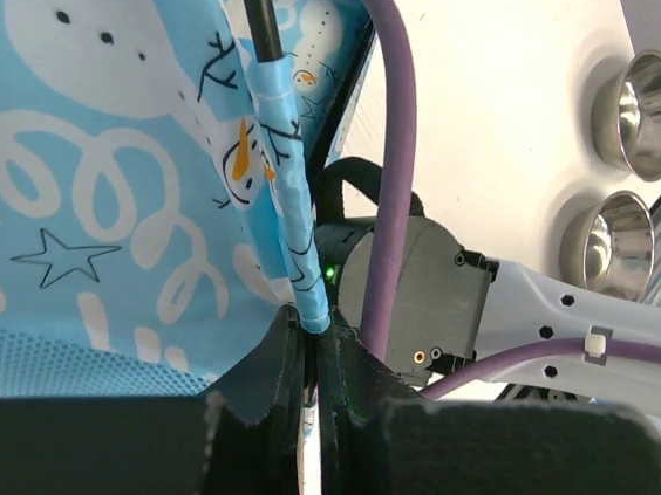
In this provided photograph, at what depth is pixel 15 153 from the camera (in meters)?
0.165

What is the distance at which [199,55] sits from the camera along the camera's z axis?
0.132m

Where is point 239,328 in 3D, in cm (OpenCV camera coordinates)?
(-3.6, 3.2, 17.9)

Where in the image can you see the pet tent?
(81, 173)

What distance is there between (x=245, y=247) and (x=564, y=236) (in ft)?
1.437

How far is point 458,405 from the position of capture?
33 millimetres

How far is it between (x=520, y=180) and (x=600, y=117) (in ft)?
0.439

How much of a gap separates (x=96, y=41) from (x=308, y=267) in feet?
0.335

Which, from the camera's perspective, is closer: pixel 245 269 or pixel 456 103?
pixel 245 269

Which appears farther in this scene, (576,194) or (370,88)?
(576,194)

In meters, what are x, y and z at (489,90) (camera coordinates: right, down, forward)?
(0.144, -0.142, 0.425)

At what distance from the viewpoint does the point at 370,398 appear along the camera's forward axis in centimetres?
7.4

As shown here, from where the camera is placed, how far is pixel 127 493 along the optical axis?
1.12 inches

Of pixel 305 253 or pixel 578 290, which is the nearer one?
pixel 305 253

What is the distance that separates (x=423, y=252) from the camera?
0.539 ft

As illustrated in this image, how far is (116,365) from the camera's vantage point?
18.8cm

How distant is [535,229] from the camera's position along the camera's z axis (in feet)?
1.555

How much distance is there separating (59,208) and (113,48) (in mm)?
68
